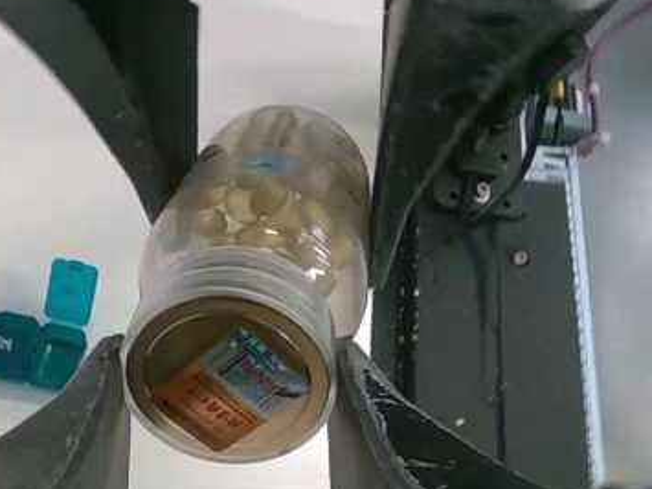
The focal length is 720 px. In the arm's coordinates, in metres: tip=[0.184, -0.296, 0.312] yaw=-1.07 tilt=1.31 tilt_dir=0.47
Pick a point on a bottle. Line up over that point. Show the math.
Bottle: pixel (252, 265)
Where the gripper would land: (239, 355)
Error right in the image ≈ 0.000 m
Error up in the image ≈ 0.011 m
Image right, in the arm's axes = (cos(yaw), sin(yaw)) = (cos(-1.07), sin(-1.07)) = (0.480, -0.877)
Image up, in the arm's axes = (-sin(yaw), cos(yaw)) = (0.877, 0.480)
Move = error right × image right + error up × image up = 0.000 × (0.480, -0.877) + 0.011 × (0.877, 0.480) = (0.010, 0.005) m
Target = tip + move = (0.184, -0.296) + (0.010, 0.005) = (0.194, -0.291) m
Length of the move = √(0.010² + 0.005²) = 0.011 m
Lined up to begin with (within 0.02 m)? 0.011 < 0.02, so yes
